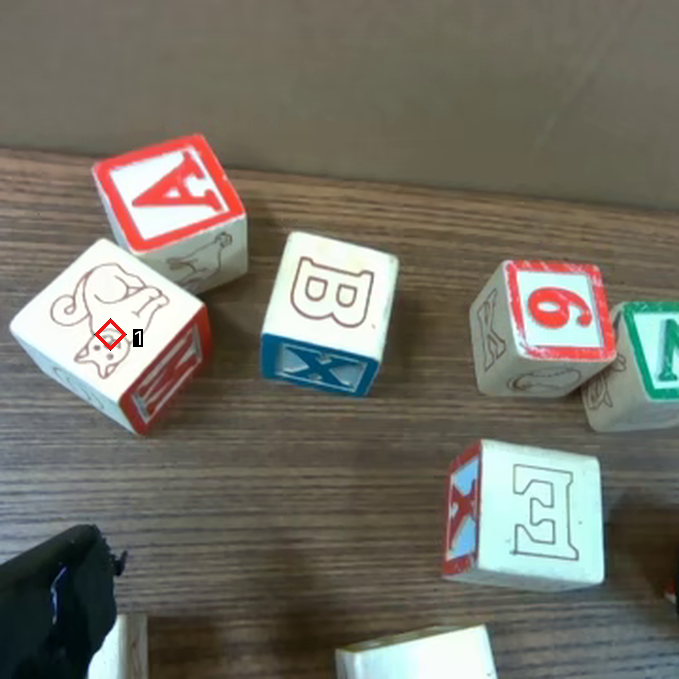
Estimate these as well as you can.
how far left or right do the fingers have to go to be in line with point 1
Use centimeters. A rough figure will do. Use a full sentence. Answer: The horizontal offset in the image from the tool tip to point 1 is 7 centimetres left.
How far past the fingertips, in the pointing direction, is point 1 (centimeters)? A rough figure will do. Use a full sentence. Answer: Projected onto the approach axis, the distance from the fingertips to point 1 comes to 5 centimetres.
